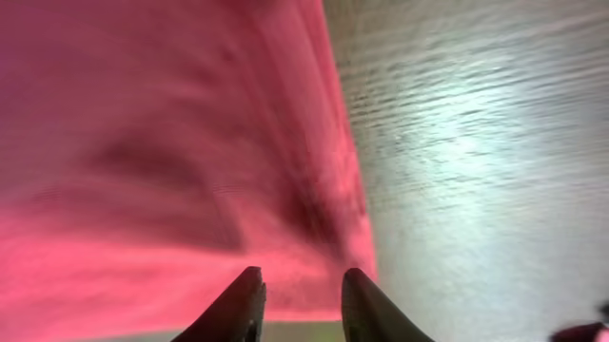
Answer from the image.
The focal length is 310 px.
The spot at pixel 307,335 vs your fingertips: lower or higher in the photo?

lower

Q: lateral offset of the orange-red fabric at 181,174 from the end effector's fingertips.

1.3 inches to the left

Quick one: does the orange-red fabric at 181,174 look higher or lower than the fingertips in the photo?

higher

